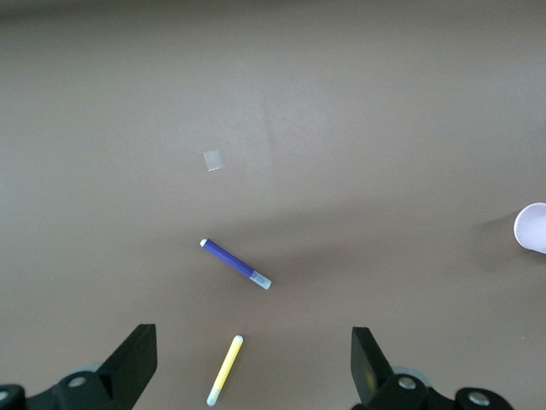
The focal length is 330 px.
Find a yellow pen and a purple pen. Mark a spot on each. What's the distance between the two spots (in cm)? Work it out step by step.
Yellow pen: at (237, 341), depth ≈ 55.2 cm
Purple pen: at (207, 243), depth ≈ 53.1 cm
Gap across the image ≈ 17.1 cm
Depth gap = 55.2 - 53.1 = 2.1 cm
Total distance = √(gap across the image² + depth gap²) = √(17.1² + 2.1²) = 17.2 cm
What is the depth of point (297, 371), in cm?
57.5
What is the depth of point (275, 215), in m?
0.536
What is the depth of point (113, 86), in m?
0.499
